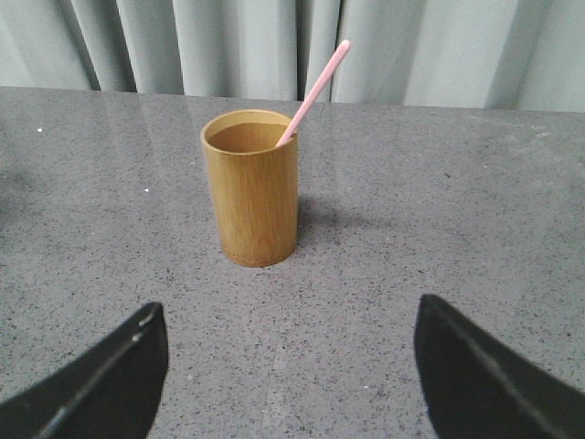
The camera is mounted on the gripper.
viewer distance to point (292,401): 32.9 cm
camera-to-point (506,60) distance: 64.6 cm
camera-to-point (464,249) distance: 45.1 cm
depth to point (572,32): 63.2 cm
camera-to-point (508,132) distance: 63.3 cm
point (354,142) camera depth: 62.0 cm
